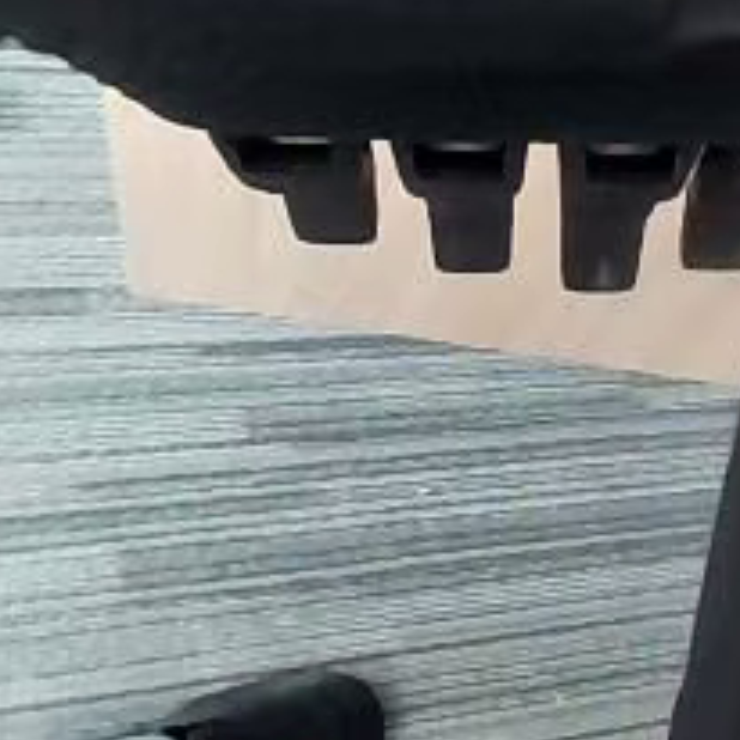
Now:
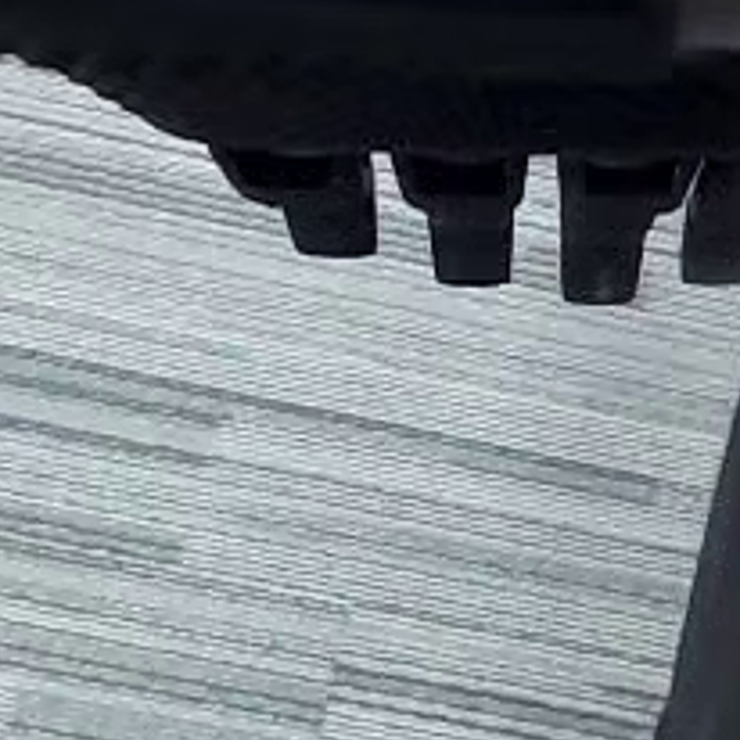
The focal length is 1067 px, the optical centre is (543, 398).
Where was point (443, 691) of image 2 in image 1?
out of view
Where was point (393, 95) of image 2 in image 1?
on the gripper
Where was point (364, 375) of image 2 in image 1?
out of view
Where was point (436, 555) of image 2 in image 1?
out of view
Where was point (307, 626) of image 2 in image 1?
out of view
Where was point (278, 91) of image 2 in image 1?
on the gripper
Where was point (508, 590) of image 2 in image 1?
out of view
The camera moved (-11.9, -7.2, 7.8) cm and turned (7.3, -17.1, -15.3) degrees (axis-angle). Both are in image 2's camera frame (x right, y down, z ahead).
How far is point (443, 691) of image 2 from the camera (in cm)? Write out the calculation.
Same point in image 1: out of view, so can't triangulate
Estimated depth: about 54.9 cm
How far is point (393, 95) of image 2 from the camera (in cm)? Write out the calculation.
Same point in image 1: it moves with the camera, so can't triangulate
Estimated depth: about 6.4 cm
